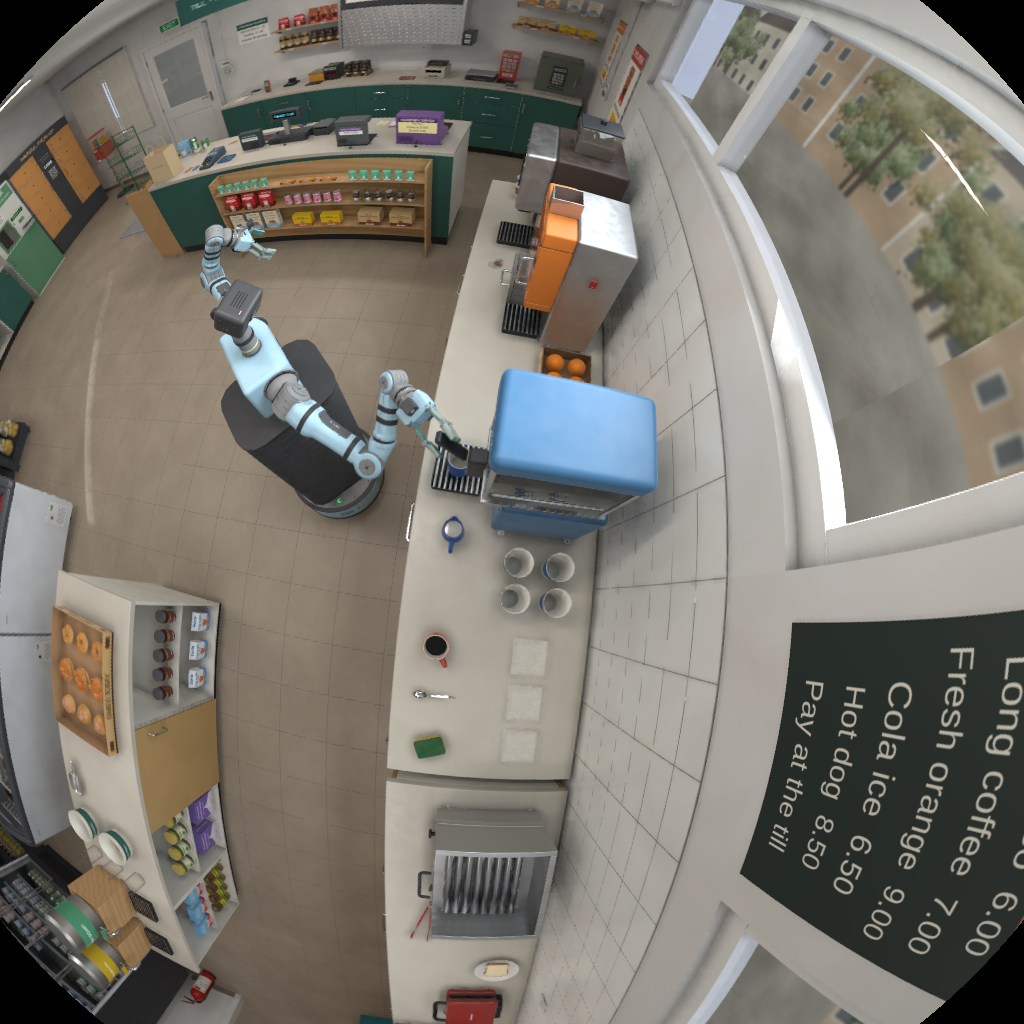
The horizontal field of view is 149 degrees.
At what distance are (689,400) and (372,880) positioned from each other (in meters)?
3.03

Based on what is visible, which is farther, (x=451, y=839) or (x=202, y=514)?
(x=202, y=514)

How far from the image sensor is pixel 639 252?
1.20 m

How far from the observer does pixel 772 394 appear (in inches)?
22.85

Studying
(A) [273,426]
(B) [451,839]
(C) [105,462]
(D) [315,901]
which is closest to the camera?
(B) [451,839]

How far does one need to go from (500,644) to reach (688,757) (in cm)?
73.0

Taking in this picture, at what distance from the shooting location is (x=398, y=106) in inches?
93.13

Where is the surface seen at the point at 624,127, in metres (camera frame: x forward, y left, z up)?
(1.373, -0.621, 2.122)

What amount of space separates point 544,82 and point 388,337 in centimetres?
319.6

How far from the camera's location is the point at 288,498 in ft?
6.80

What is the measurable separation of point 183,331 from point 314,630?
2614 millimetres

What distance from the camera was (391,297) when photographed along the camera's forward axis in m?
2.46

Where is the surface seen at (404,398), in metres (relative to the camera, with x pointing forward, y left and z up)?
(0.904, 0.260, 0.274)

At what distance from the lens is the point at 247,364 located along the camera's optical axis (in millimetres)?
893

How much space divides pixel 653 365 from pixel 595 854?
1477 mm

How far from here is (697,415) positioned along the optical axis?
81.5 cm

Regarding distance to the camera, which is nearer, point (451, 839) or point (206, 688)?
point (451, 839)

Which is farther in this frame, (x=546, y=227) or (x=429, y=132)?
(x=429, y=132)

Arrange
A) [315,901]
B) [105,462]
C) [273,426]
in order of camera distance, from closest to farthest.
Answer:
[273,426]
[315,901]
[105,462]

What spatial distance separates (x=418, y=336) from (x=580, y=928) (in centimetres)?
313.3

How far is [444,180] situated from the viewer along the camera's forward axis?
2.00 meters

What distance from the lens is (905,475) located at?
164.7 cm

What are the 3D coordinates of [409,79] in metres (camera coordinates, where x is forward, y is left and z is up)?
(2.081, 1.008, 4.252)
